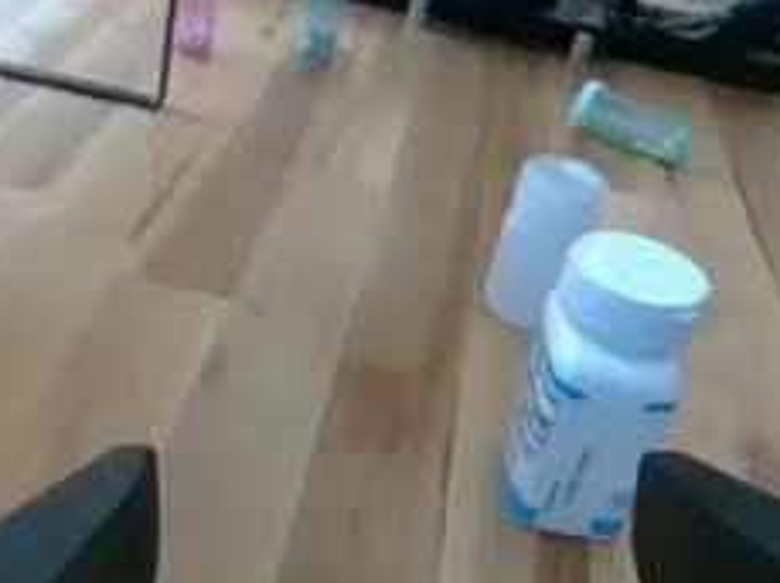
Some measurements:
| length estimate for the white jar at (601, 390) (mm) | 89 |
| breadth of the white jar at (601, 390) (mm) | 40 |
